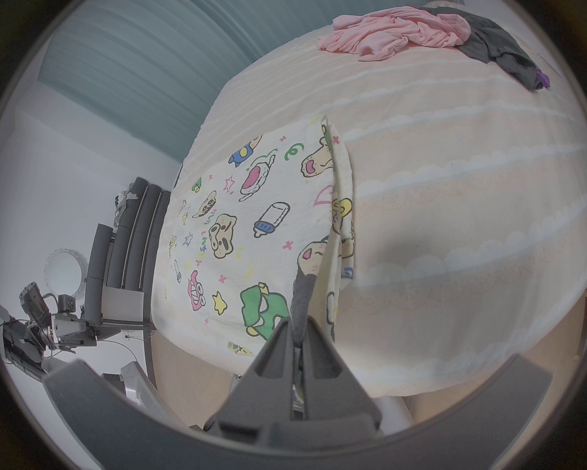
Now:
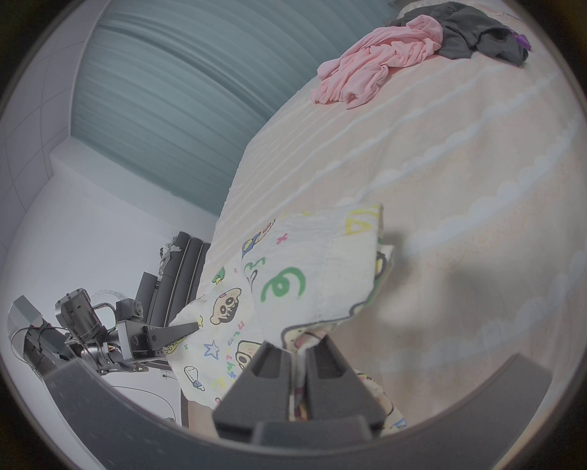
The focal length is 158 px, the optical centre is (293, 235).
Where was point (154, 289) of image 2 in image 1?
[109, 243]
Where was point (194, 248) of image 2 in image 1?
[152, 196]
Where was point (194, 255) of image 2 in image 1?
[151, 203]
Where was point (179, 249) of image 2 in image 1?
[136, 196]
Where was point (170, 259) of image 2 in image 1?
[126, 208]
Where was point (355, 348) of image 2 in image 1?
[374, 262]
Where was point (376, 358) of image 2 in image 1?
[397, 270]
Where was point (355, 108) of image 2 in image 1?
[368, 61]
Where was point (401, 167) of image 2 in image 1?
[414, 116]
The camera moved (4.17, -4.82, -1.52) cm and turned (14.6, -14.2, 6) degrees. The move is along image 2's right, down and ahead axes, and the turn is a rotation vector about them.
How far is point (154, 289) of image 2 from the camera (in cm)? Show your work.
In image 1: (109, 243)
Lens distortion: too large to triangulate
Depth by eye ~ 129.8 cm
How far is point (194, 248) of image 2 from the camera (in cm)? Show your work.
In image 1: (152, 196)
Lens distortion: too large to triangulate
Depth by eye ~ 178.4 cm
